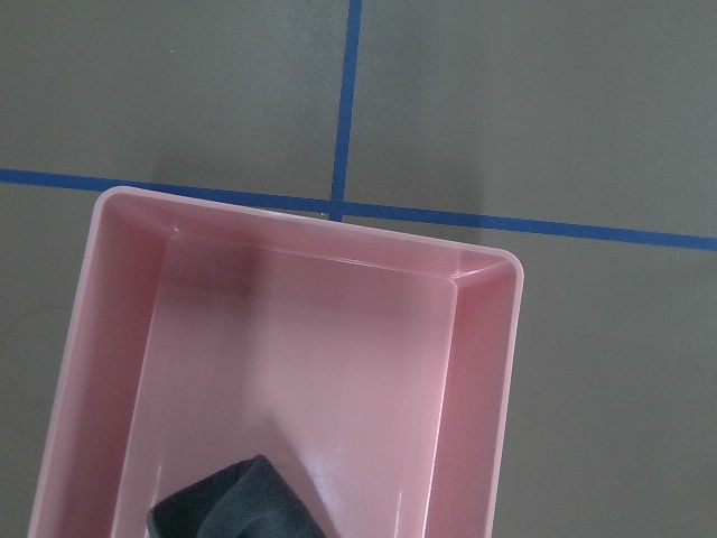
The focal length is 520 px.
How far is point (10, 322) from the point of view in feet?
1.24

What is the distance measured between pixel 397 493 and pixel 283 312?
15.9 cm

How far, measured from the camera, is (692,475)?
0.40 meters

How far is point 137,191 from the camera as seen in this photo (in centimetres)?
28.9

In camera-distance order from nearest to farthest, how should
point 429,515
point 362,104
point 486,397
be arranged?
1. point 486,397
2. point 429,515
3. point 362,104

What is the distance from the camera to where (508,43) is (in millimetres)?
419

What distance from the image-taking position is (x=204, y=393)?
0.38 metres

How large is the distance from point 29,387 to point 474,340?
32.0cm

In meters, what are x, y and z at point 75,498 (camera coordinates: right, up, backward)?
(-0.170, -0.138, -0.309)

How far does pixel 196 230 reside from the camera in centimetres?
36.8

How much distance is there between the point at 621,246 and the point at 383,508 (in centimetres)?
27.4

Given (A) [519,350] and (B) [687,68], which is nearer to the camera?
(A) [519,350]

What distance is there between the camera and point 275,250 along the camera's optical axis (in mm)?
391

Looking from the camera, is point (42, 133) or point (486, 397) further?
point (42, 133)

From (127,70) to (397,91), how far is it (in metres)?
0.21

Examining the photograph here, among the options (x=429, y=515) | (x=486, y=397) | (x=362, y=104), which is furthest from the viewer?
(x=362, y=104)

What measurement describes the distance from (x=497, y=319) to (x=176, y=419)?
240 mm

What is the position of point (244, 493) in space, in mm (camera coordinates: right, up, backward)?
(-72, -142, -324)

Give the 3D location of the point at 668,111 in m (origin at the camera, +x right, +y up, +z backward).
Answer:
(0.253, 0.128, -0.424)

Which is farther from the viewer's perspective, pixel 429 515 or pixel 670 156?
pixel 670 156

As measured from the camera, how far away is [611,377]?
1.322ft

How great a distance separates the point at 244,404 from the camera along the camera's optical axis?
38.2 centimetres

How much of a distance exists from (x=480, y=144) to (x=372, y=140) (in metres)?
0.09
